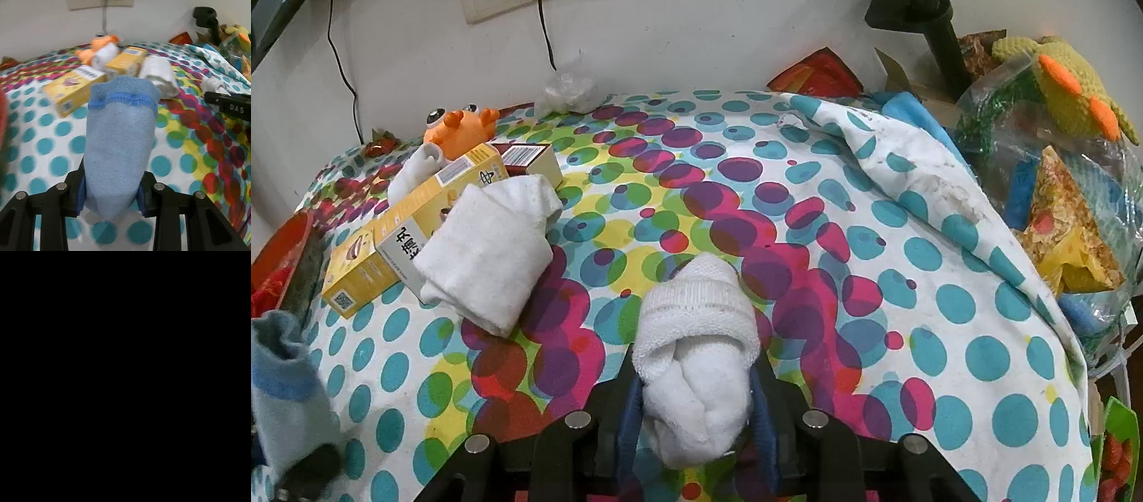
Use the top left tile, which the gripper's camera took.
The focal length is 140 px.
Let me know the depth of the dotted tablecloth at pixel column 58, row 129. Answer in cm.
17.2
Let me know the depth of the pale blue terry sock at pixel column 120, row 138. Answer in cm.
8.4
Quick one: is the pale blue terry sock at pixel column 120, row 138 under 7cm wide? (yes/no)
yes
